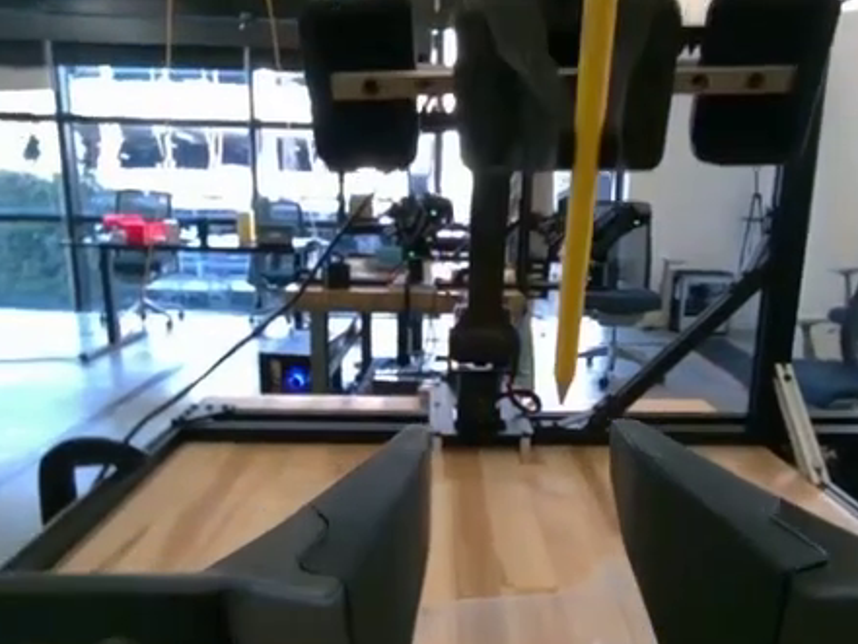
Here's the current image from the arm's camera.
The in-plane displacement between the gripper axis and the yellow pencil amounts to 1.0 inches right and 2.5 inches up.
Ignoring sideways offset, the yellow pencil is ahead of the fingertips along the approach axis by 3.3 inches.
